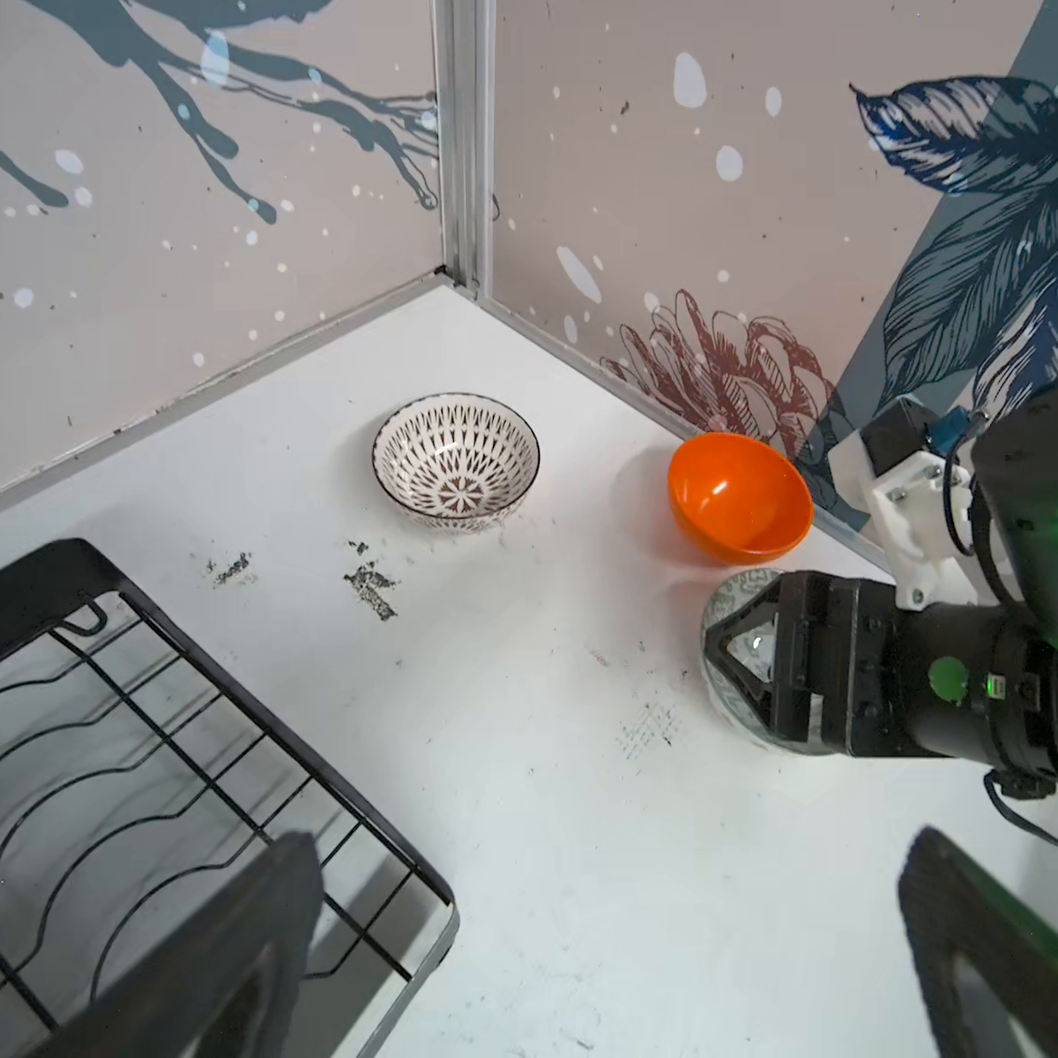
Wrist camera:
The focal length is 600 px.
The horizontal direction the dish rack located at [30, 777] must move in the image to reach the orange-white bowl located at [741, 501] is right.
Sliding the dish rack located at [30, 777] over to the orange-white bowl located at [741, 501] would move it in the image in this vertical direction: up.
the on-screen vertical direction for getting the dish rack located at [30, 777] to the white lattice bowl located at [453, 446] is up
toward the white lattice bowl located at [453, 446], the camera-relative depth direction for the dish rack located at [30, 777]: farther
